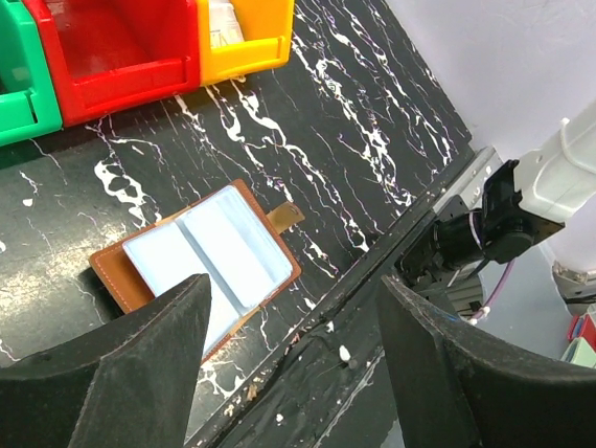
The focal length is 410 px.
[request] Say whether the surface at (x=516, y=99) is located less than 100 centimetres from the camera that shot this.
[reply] Yes.
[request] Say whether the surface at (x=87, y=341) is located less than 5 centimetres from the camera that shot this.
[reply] No.
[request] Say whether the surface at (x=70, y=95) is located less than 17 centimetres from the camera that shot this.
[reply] No.
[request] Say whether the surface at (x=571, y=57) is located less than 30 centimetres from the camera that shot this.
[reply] No.
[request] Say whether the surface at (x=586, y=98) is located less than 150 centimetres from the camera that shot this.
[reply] Yes.
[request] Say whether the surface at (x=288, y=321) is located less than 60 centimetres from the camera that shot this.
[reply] Yes.
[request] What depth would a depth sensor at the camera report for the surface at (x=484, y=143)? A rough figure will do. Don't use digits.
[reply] Seventy-two centimetres.
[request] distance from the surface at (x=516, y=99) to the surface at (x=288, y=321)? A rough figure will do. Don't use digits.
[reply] Fifty-five centimetres.
